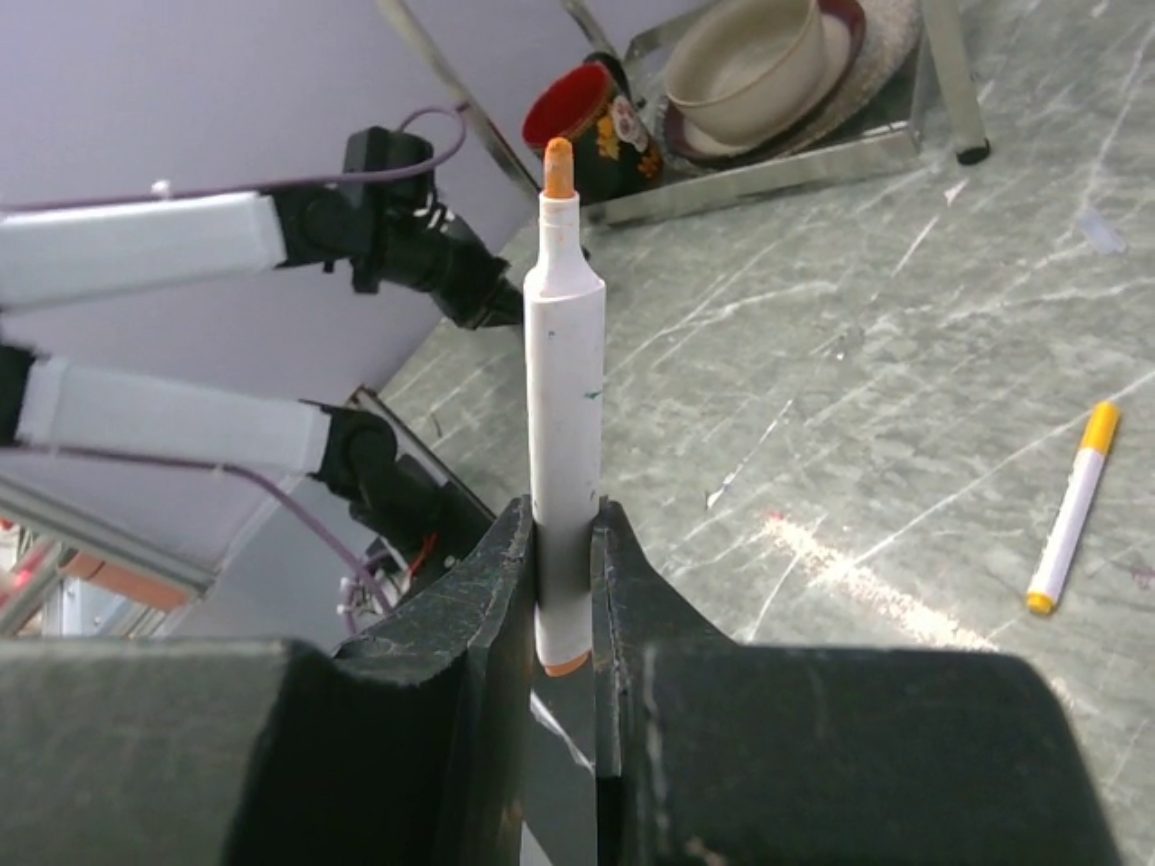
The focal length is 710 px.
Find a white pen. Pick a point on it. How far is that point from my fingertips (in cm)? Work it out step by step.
Where the fingertips would meet: pixel (565, 517), depth ≈ 14.9 cm
White pen: pixel (569, 397), depth ≈ 11.7 cm
Ahead = object depth - fingertip depth = 11.7 - 14.9 = -3.2 cm
Right of the fingertips ≈ 0.2 cm
Down from the fingertips ≈ -2.4 cm
Straight-line distance = √(ahead² + right² + down²) = √((-3.2)² + 0.2² + (-2.4)²) = 4.0 cm
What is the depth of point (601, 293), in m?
0.11
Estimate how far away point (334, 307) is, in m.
0.84
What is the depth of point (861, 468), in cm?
45.3
